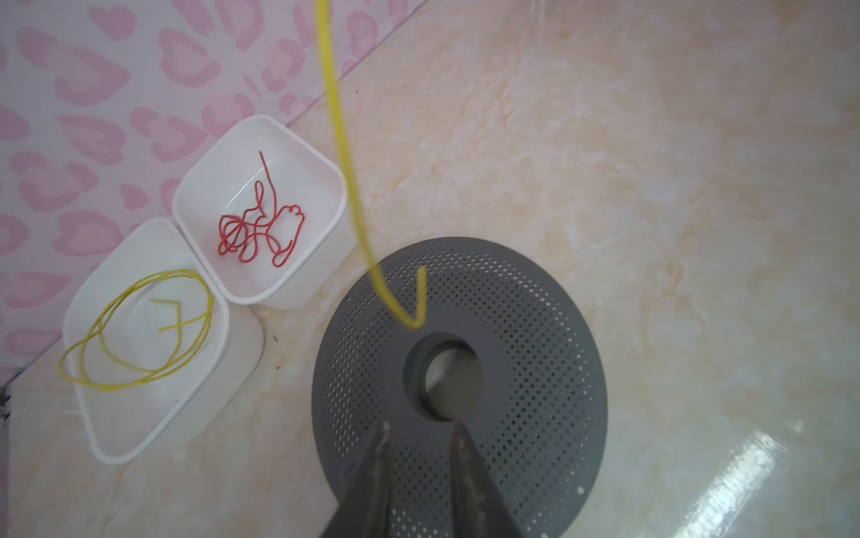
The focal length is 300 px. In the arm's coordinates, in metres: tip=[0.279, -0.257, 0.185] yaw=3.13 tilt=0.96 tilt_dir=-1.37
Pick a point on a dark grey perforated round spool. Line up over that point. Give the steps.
Dark grey perforated round spool: pixel (535, 421)
Going straight down, the gripper lands at: (476, 434)
Error right in the picture ≈ 0.043 m
Error up in the picture ≈ 0.007 m
Picture right, in the arm's axes = (cos(yaw), sin(yaw)) = (cos(3.13), sin(3.13)) = (-1.000, 0.012)
Picture up, in the arm's axes = (-sin(yaw), cos(yaw)) = (-0.012, -1.000)
Move = error right × picture right + error up × picture up = 0.043 × (-1.000, 0.012) + 0.007 × (-0.012, -1.000) = (-0.043, -0.006) m
Goal = tip + move = (0.279, -0.257) + (-0.043, -0.006) = (0.236, -0.263) m
Distance to move = √((-0.043)² + (-0.006)²) = 0.043 m
Already lined up (within 0.02 m)? 0.043 ≥ 0.02, so no
